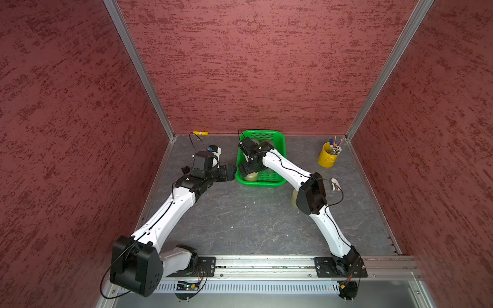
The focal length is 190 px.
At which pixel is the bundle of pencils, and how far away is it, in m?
(335, 149), 0.941 m
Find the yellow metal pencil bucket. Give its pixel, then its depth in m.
(325, 159), 1.018 m
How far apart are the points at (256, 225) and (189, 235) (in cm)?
30.7
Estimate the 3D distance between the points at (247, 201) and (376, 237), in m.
0.61
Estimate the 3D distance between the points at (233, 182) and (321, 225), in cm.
51.0
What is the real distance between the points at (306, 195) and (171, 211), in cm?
39.0
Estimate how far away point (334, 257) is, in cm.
67.7
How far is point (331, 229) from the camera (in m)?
0.64
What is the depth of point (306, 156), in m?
1.13
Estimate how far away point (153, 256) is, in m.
0.40
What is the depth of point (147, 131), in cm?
99.2
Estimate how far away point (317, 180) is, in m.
0.60
